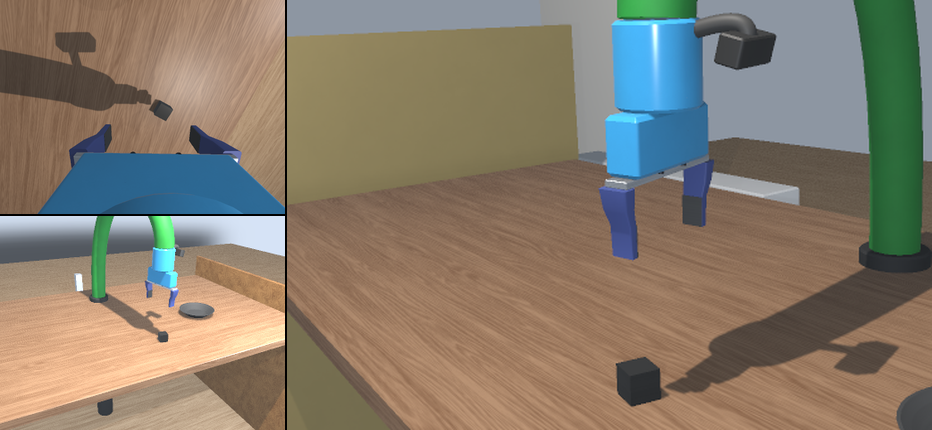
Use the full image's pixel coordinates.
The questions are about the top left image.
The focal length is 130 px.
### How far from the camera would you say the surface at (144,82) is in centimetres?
28.0 cm

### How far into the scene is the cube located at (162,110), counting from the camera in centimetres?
26.6 cm

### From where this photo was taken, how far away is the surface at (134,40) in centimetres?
25.8 cm

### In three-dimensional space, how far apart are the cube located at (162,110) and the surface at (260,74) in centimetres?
21.9 cm

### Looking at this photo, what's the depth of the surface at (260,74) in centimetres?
26.8 cm

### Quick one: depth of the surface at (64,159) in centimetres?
34.1 cm

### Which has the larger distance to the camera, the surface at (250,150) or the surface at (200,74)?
the surface at (250,150)

